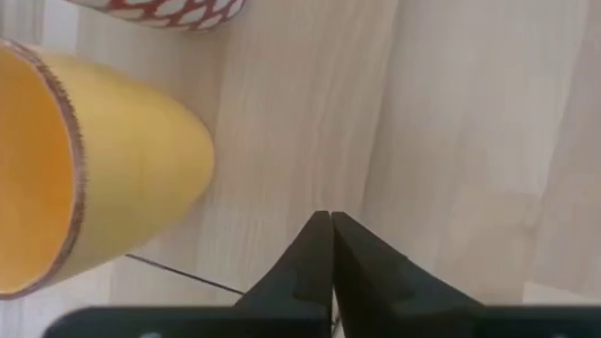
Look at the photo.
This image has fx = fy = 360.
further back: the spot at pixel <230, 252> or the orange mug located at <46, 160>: the spot at pixel <230, 252>
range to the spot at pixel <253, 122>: 20 cm
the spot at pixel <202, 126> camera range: 20 cm
